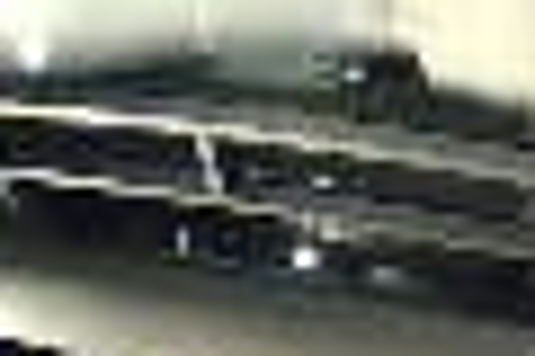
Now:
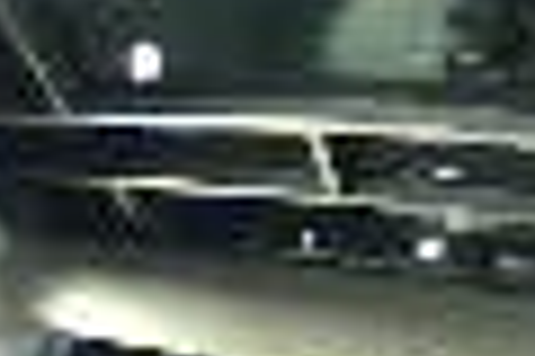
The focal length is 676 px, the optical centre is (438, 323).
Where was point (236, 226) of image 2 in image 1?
[113, 224]
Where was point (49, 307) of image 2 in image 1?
out of view
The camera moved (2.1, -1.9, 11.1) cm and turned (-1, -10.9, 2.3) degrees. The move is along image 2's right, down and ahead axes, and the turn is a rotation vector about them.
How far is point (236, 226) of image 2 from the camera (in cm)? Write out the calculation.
Match in image 1: (113, 224)
Lens distortion: too large to triangulate
Depth by eye ≈ 399.4 cm
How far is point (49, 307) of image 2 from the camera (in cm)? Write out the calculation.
Match in image 1: out of view, so can't triangulate
Depth by eye ≈ 365.0 cm
